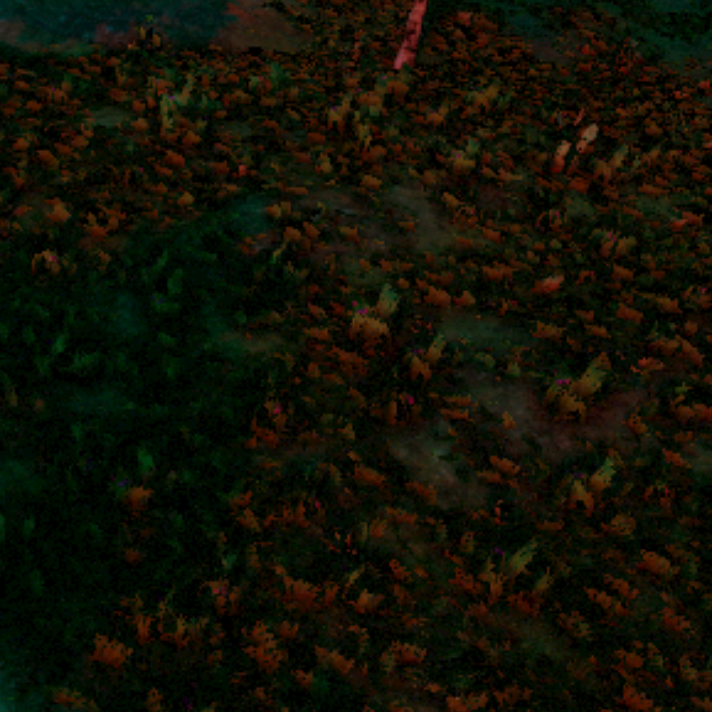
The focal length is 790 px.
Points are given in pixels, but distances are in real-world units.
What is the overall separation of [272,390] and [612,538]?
11.6ft

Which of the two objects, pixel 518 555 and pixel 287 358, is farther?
pixel 287 358

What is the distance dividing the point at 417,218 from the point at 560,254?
6.16 ft

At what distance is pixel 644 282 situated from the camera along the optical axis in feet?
33.6

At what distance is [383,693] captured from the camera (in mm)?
5660

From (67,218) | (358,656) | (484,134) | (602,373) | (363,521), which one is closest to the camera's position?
(358,656)

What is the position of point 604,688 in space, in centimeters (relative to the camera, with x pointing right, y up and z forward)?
(191, -258, 590)

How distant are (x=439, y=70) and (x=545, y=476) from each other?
12.0 meters

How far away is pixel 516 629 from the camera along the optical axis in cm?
630

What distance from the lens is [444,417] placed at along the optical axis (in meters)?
7.92

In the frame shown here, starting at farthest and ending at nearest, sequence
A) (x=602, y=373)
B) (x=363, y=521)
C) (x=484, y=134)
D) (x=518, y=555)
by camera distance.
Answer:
(x=484, y=134)
(x=602, y=373)
(x=363, y=521)
(x=518, y=555)

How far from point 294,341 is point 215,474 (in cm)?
211

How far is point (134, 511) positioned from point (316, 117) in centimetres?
773

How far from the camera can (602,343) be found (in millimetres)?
9101

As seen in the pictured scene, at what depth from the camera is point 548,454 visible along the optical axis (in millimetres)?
7899

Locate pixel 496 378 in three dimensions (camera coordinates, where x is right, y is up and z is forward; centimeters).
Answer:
(139, -30, 827)

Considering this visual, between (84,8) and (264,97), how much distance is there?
649 cm

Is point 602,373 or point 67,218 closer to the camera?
point 602,373

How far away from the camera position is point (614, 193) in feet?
41.0

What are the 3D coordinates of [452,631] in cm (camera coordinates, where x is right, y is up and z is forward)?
(76, -223, 612)

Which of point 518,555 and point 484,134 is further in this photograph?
point 484,134

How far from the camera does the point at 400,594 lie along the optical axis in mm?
6392

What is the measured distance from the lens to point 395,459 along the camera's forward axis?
760cm
